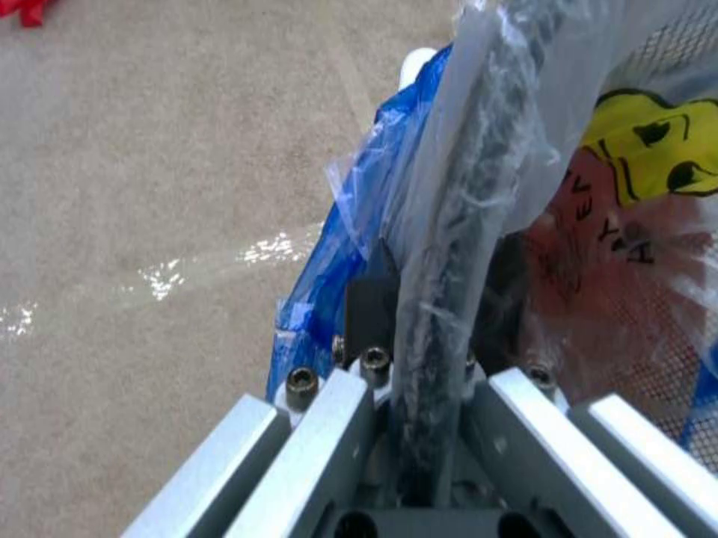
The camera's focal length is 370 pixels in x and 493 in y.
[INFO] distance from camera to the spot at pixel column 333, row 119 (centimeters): 67.7
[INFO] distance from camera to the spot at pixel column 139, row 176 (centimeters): 54.6
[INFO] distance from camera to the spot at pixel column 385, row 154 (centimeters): 13.8
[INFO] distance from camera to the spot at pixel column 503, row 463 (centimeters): 8.5
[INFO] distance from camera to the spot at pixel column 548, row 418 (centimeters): 7.7
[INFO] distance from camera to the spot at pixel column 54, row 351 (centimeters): 42.4
